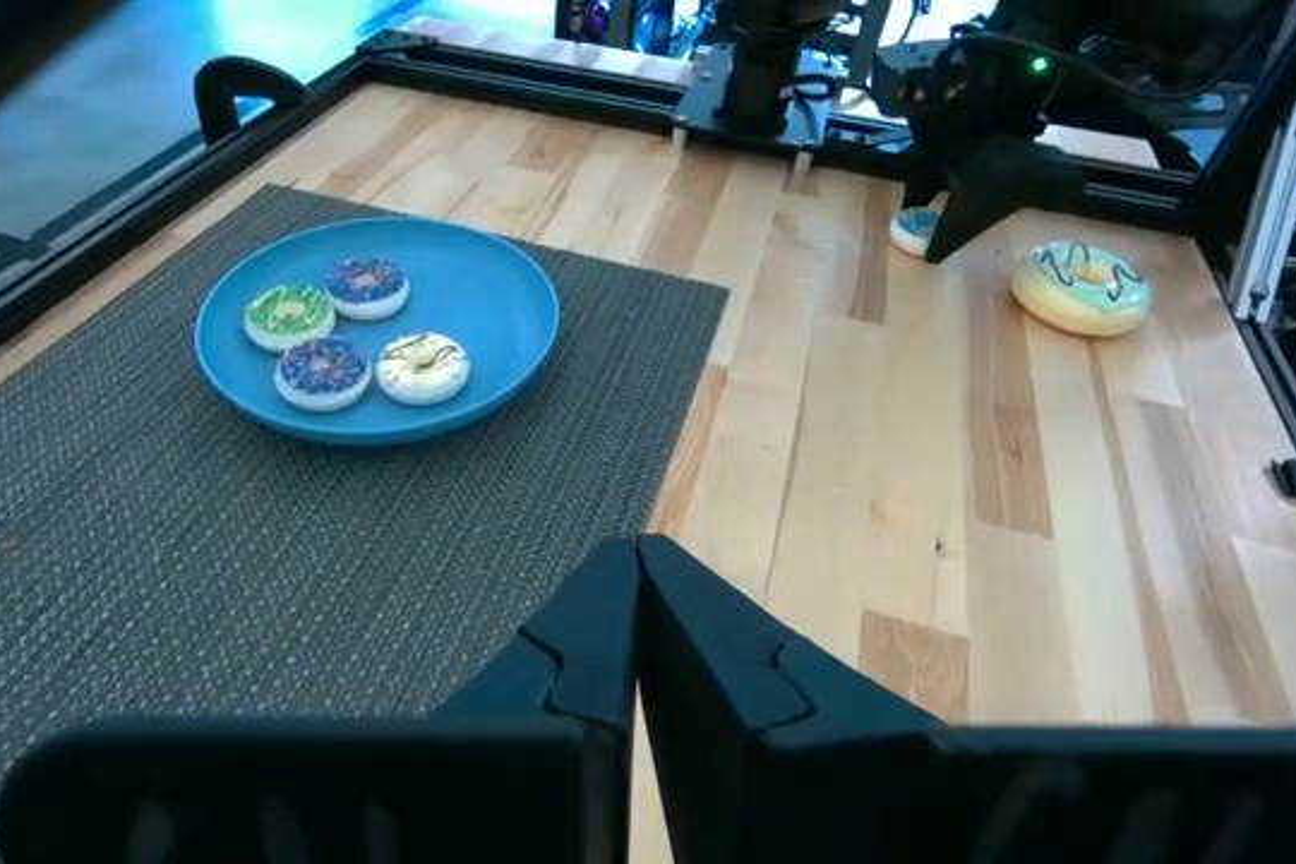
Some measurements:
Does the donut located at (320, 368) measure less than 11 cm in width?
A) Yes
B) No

A

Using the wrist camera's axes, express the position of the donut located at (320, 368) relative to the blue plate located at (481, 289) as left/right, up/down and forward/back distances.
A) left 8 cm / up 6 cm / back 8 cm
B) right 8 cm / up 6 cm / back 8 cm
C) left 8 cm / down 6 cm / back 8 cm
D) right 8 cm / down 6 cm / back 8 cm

C

